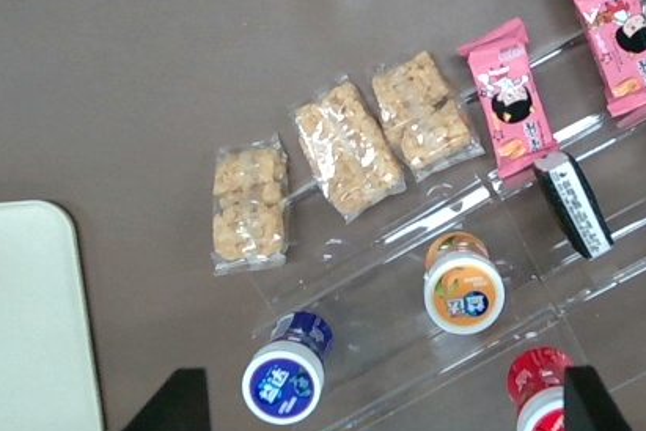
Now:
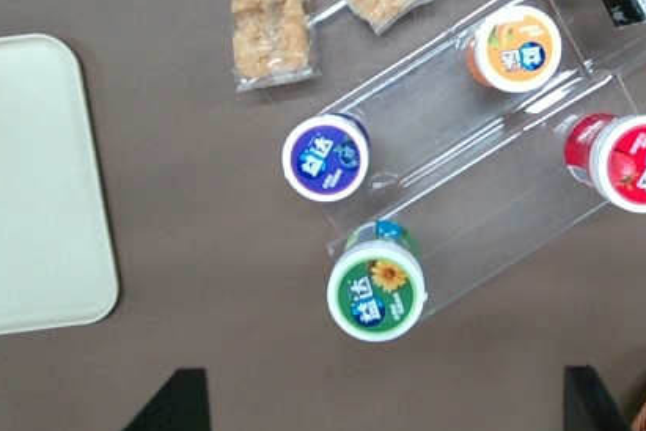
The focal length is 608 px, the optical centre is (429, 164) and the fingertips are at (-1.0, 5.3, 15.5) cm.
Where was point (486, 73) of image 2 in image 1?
[433, 316]
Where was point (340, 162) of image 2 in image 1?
[295, 391]
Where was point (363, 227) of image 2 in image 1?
out of view
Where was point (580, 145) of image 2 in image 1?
[517, 389]
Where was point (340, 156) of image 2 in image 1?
[295, 386]
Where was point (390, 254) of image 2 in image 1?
out of view
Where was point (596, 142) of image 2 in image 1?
[523, 412]
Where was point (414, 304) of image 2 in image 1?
out of view
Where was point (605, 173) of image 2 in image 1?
out of view
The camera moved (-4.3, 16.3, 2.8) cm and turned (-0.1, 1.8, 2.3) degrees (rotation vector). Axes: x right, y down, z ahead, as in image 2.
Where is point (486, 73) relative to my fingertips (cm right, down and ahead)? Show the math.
Same point in image 1: (433, 316)
Lens distortion: small
Corrected for the turn = (433, 316) rotated by (0.1, -1.8, -2.3) degrees = (420, 315)
Parallax in y = 315 − 73 = 242 px
Pixels from centre = 315 − 164 = 151 px
Depth = (focal length × move down − pixels from centre × move ahead) ÷ parallax = (608 × 16.3 − 151 × 2.8) ÷ 242 = (9910.4 − 422.8) ÷ 242 = 9487.6 ÷ 242 = 39.2 cm
Right of the camera = (x − centre x) × depth ÷ focal length = (486 − 429) × 39.2 ÷ 608 = 3.7 cm
Down from the camera = (y − centre y) × depth ÷ focal length = (73 − 164) × 39.2 ÷ 608 = -5.9 cm
Offset = (right, down, depth) − fingertips = (3.7, -5.9, 39.2) − (-1.0, 5.3, 15.5) = (4.7, -11.2, 23.7) cm
Between the fingers? no
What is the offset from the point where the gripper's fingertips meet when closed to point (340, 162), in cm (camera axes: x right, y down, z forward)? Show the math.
Same point in image 1: (295, 391)
Lens distortion: small
Corrected for the turn = (295, 391) rotated by (0.1, -1.8, -2.3) degrees = (284, 397)
Parallax in y = 397 − 162 = 235 px
Pixels from centre = 397 − 164 = 233 px
Depth = (focal length × move down − pixels from centre × move ahead) ÷ parallax = (608 × 16.3 − 233 × 2.8) ÷ 235 = (9910.4 − 652.4) ÷ 235 = 9258 ÷ 235 = 39.4 cm
Right of the camera = (x − centre x) × depth ÷ focal length = (340 − 429) × 39.4 ÷ 608 = -5.8 cm
Down from the camera = (y − centre y) × depth ÷ focal length = (162 − 164) × 39.4 ÷ 608 = -0.1 cm
Offset = (right, down, depth) − fingertips = (-5.8, -0.1, 39.4) − (-1.0, 5.3, 15.5) = (-4.8, -5.4, 23.9) cm
Between the fingers? no
